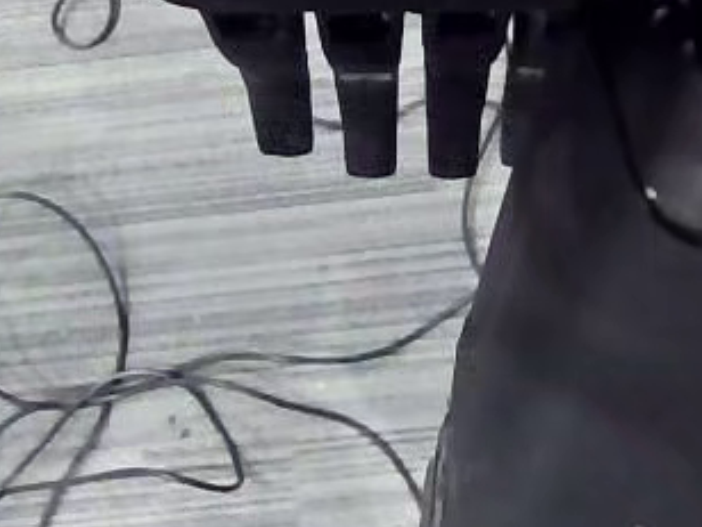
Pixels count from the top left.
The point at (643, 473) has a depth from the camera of 0.062 metres.
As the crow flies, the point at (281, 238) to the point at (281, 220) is 0.019 metres.
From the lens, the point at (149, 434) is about 0.699 metres away.
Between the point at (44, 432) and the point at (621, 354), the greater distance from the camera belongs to the point at (44, 432).
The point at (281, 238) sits 0.710 metres from the camera.
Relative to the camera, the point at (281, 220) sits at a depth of 0.714 metres.
